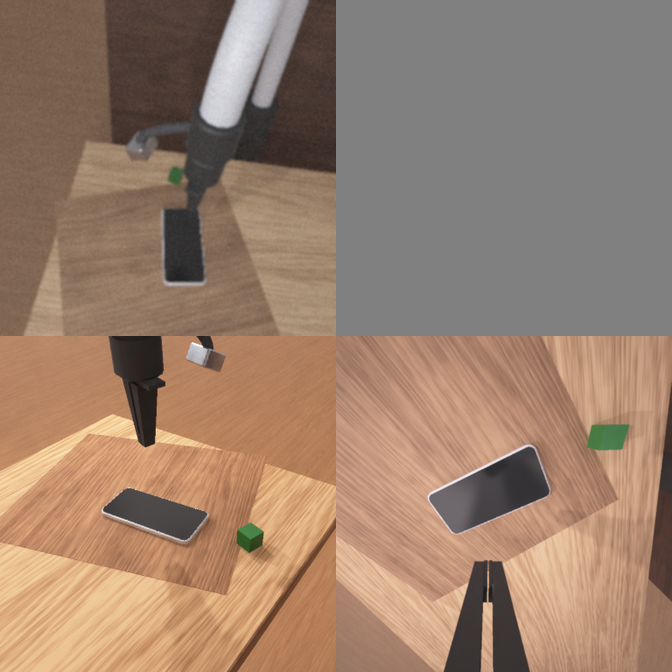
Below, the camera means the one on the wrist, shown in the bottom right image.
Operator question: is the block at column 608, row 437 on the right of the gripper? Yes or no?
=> yes
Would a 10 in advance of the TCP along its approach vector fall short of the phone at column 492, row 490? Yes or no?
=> no
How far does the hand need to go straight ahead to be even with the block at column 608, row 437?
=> Roughly 0.10 m.
